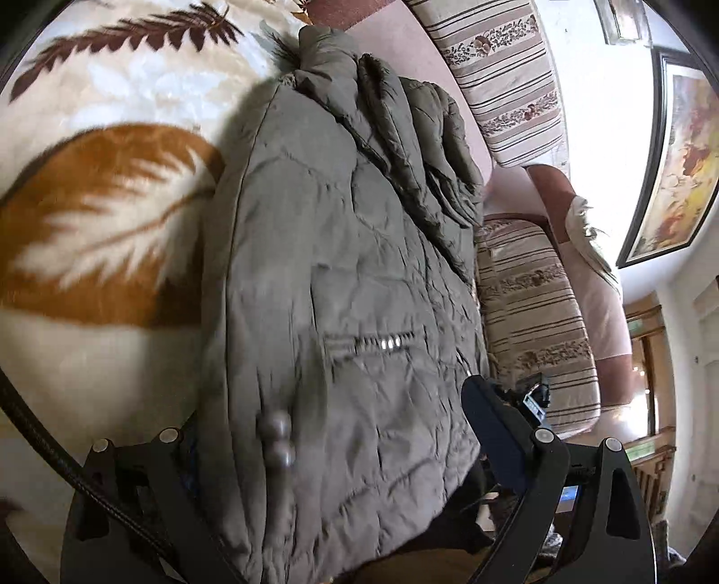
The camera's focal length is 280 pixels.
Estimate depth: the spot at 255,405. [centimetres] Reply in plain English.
The spot at 255,405 is at a depth of 7.8 centimetres.
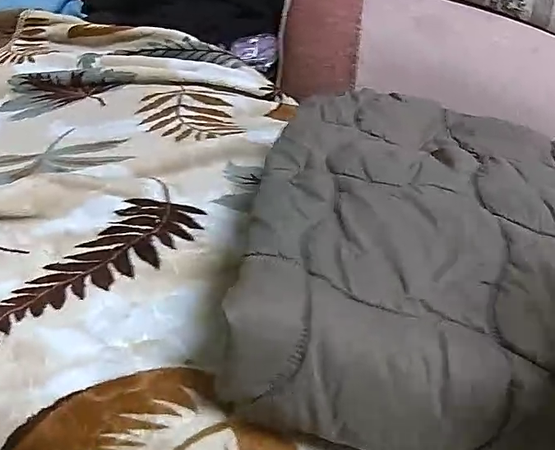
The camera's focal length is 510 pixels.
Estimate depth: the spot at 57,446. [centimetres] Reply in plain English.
The spot at 57,446 is at a depth of 20.7 centimetres.
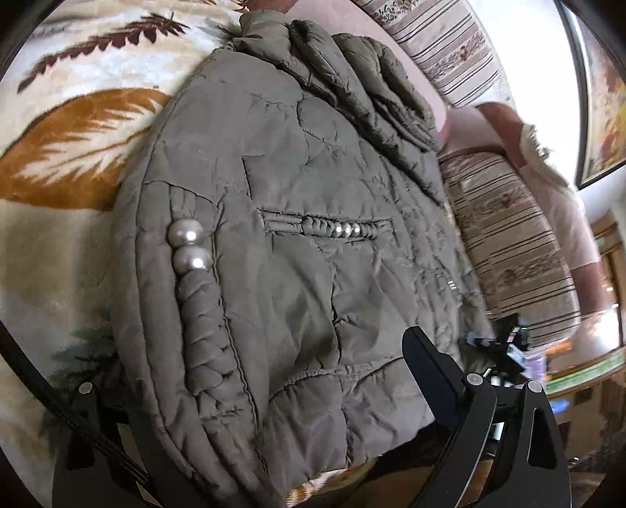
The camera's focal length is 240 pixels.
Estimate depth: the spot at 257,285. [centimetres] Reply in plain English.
The spot at 257,285 is at a depth of 10.5 centimetres.
